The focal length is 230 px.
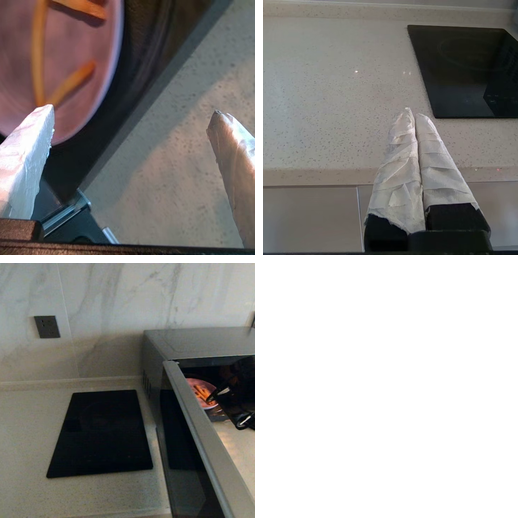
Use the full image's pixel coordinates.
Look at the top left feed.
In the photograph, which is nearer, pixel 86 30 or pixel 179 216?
pixel 86 30

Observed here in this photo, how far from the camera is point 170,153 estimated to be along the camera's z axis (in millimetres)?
215

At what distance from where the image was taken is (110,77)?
0.162 metres

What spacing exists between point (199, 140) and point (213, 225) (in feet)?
0.250

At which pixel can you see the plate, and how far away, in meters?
[17, 63], 0.216 meters

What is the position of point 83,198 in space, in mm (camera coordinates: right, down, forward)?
(-55, 87, 278)

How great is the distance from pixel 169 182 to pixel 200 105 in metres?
0.078

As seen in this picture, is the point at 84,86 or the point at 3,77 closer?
the point at 84,86

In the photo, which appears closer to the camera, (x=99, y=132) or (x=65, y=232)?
(x=99, y=132)

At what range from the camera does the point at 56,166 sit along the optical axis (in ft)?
0.792

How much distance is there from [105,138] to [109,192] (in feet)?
0.304

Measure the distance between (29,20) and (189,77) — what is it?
5.65 inches

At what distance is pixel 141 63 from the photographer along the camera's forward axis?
0.504 feet

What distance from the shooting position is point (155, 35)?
14.3 cm

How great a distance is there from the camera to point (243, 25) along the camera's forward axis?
0.525ft

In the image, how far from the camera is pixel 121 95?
0.169m

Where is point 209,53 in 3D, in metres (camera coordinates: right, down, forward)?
(0.061, -0.056, 0.177)

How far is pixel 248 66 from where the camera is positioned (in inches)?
6.49
